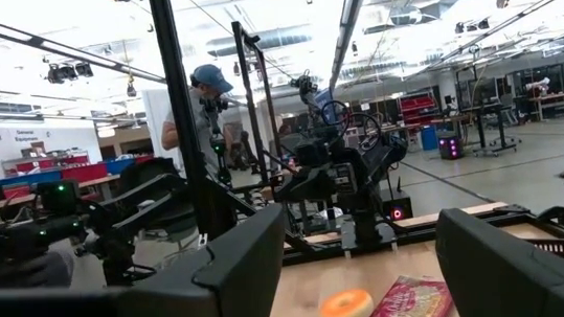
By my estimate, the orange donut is fifty centimetres from the camera.
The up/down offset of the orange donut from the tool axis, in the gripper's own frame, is thirty-two centimetres down.
